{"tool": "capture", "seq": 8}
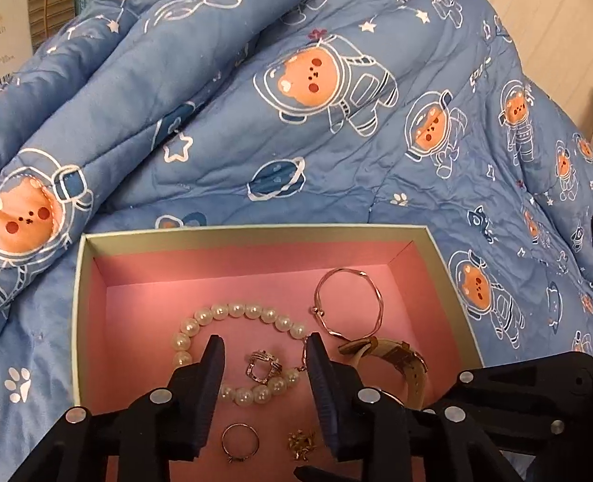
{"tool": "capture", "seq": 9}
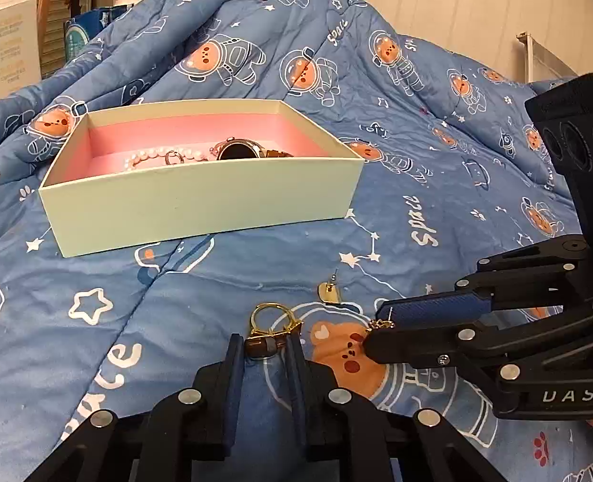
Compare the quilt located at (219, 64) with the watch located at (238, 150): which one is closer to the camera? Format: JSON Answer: {"answer": "watch"}
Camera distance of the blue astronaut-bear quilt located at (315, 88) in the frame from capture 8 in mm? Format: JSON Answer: {"answer_mm": 183}
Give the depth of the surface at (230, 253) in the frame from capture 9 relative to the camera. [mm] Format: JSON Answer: {"answer_mm": 165}
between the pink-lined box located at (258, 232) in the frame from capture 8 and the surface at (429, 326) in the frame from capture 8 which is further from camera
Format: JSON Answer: {"answer": "surface at (429, 326) in the frame from capture 8"}
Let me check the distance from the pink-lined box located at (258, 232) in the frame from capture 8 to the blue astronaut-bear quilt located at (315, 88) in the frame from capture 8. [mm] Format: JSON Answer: {"answer_mm": 116}
